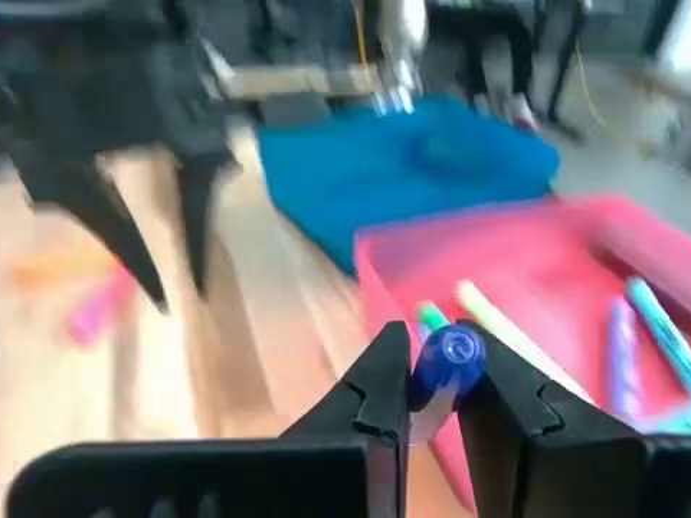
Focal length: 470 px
the spot at pixel (43, 52) depth: 18.8 centimetres
distance from camera to the spot at pixel (566, 232): 38.9 centimetres
the spot at pixel (530, 158) depth beyond the purple marker at (457, 353): 39.2 centimetres
estimated 3D distance, the spot at pixel (9, 46) to the purple marker at (457, 353): 20.3 centimetres
the spot at pixel (356, 294) / the spot at pixel (43, 52) distance: 24.6 centimetres
